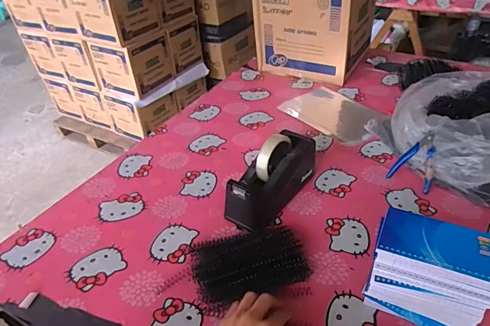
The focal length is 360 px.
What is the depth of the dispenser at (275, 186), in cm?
66.1
